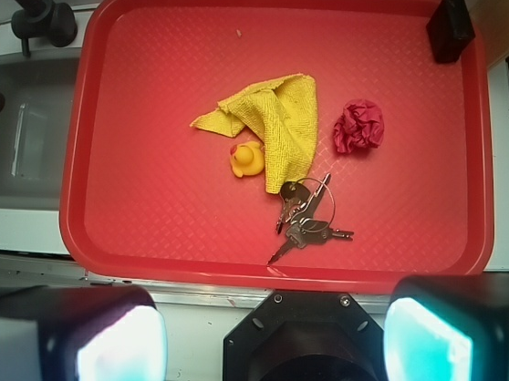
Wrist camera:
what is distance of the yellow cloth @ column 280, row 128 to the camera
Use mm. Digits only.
257
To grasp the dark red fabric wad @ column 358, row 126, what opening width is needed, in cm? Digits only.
4.5
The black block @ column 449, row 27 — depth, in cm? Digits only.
26.7
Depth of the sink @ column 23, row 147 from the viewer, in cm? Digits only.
31.1
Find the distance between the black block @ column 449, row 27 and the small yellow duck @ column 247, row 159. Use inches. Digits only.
9.0
